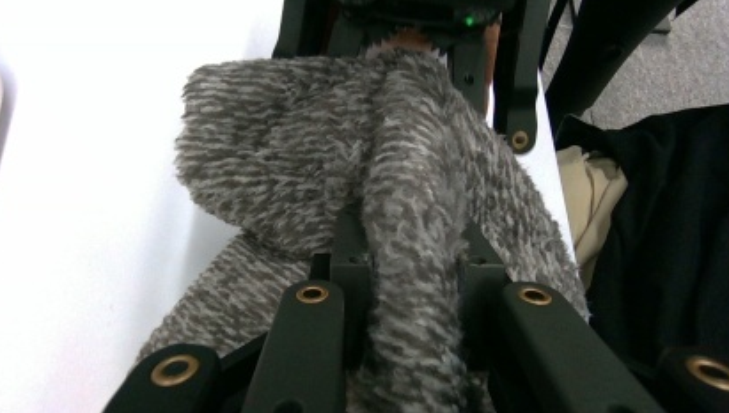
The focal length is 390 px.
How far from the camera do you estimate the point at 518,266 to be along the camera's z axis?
0.101 metres

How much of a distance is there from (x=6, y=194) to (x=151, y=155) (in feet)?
0.222

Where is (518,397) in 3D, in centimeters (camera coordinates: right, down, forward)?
(2.6, 3.2, 6.4)

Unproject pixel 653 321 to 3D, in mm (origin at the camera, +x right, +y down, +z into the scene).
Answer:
(177, 71, 233)

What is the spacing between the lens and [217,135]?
0.372 feet

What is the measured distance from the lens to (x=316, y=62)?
10.6 cm

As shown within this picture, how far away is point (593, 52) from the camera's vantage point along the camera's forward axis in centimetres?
36.9

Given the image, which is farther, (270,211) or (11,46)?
(11,46)

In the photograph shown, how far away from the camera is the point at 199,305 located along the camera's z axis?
122 mm

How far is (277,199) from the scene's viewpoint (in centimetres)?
11.3

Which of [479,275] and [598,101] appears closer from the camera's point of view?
[479,275]

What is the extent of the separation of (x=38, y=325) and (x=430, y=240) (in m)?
0.184

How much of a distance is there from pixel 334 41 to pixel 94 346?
16.2 centimetres

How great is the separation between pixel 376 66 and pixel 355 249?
51mm

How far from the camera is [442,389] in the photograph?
2.68 inches

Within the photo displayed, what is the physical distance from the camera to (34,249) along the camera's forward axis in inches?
6.97

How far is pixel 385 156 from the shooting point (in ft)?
0.285

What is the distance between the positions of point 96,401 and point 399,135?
0.169 meters

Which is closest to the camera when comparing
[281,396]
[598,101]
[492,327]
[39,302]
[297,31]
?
[281,396]

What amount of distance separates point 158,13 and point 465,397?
25.7 cm

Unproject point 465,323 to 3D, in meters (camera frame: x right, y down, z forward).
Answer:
(0.021, 0.024, 0.078)

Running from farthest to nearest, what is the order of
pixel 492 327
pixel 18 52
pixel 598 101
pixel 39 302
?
pixel 598 101 > pixel 18 52 > pixel 39 302 > pixel 492 327

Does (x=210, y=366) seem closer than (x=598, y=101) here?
Yes
